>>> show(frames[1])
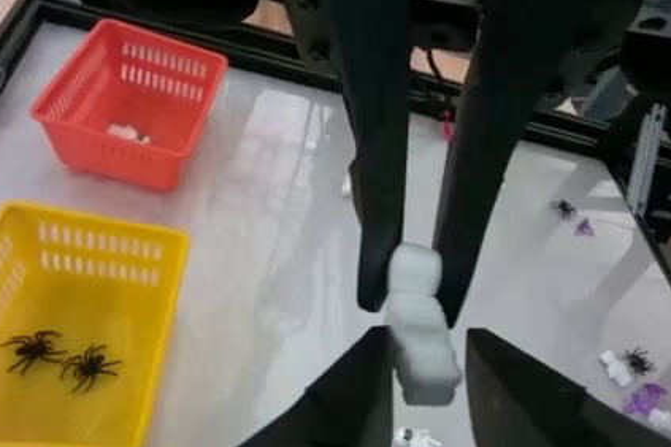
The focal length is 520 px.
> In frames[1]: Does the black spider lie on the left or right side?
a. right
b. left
b
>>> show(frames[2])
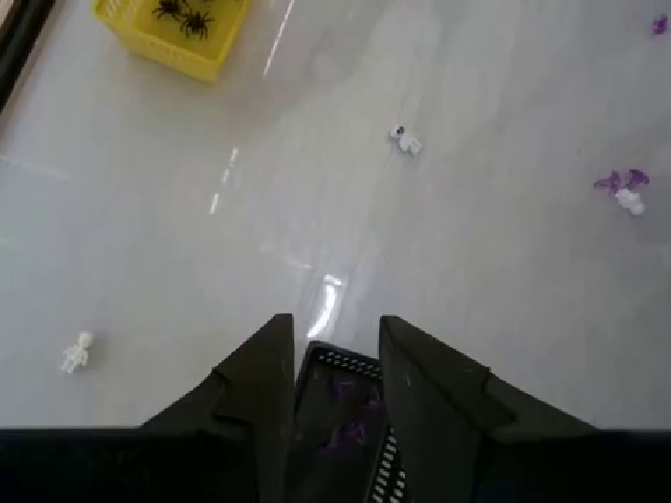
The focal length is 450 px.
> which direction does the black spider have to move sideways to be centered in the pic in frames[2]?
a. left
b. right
b
